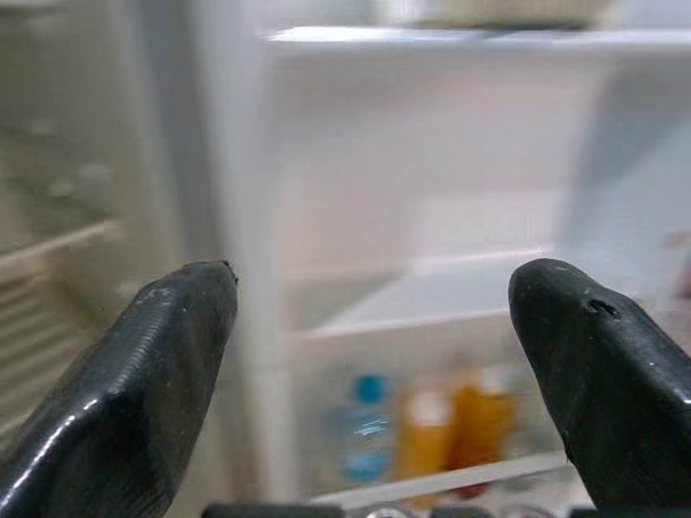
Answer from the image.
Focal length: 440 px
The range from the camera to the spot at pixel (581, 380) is 8 cm.
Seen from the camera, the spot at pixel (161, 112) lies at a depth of 31 cm.
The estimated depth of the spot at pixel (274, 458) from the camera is 47 cm.
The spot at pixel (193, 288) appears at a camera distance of 8 cm.
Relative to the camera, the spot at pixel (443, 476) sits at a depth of 48 cm.
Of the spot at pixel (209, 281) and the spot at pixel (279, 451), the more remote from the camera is the spot at pixel (279, 451).
